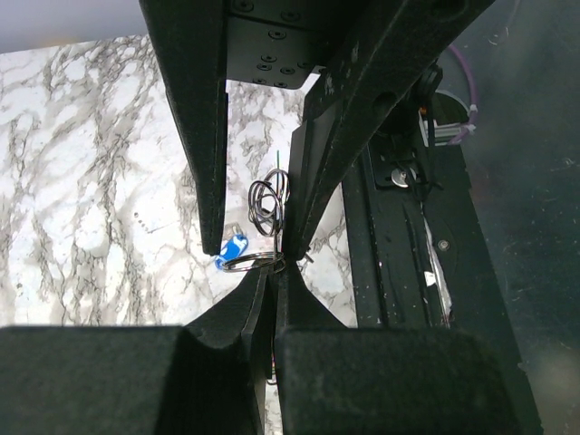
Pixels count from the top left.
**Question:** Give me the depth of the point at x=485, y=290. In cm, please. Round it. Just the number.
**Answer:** 38

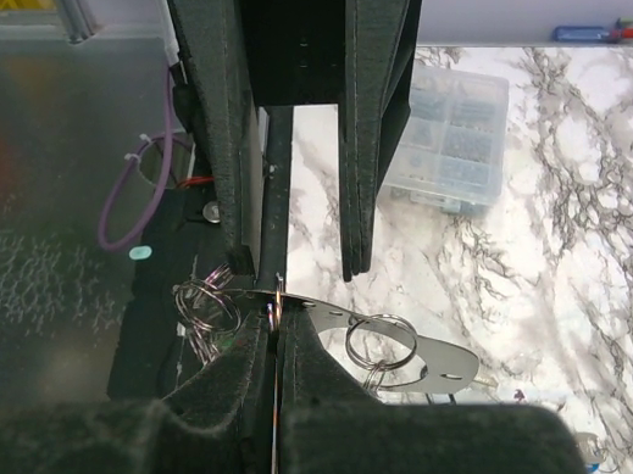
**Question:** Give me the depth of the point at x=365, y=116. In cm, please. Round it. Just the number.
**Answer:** 12

